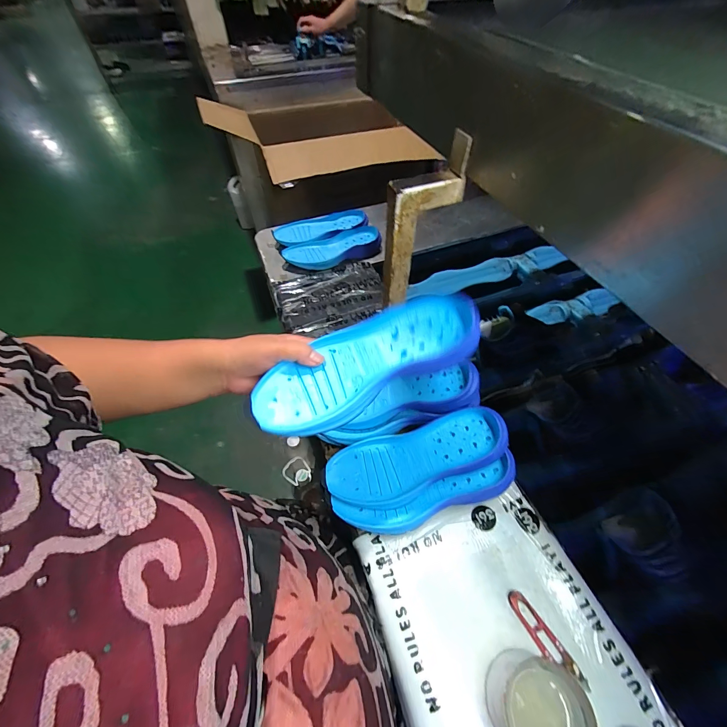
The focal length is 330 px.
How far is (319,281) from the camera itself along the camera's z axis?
73.8cm

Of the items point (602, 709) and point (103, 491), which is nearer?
point (103, 491)

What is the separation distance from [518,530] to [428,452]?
0.163 metres

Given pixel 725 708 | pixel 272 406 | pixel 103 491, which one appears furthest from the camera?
pixel 725 708

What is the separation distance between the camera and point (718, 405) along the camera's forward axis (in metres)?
0.604

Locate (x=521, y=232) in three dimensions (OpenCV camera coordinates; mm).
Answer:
(437, -362, 910)

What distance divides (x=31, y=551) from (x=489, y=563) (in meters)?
0.448

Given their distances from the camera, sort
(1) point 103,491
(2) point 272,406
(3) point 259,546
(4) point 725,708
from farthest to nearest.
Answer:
1. (4) point 725,708
2. (2) point 272,406
3. (3) point 259,546
4. (1) point 103,491

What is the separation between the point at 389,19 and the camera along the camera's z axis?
37.6cm

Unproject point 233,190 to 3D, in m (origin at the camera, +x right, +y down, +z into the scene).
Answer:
(-0.753, -1.003, 1.903)

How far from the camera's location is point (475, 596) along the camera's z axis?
399 mm

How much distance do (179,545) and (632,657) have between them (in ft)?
1.627

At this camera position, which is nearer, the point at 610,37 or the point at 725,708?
the point at 725,708

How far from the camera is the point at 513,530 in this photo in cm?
44.1

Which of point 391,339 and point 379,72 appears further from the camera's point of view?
point 379,72

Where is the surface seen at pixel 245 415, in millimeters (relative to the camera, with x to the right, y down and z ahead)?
(-486, 212, 1348)

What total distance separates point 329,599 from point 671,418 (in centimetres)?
66.0

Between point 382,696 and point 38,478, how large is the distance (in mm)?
292

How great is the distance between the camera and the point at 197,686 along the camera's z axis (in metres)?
0.153

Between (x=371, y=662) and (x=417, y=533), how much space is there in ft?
0.585

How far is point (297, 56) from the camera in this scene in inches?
57.50

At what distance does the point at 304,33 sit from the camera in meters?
1.392

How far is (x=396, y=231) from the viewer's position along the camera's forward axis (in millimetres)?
359
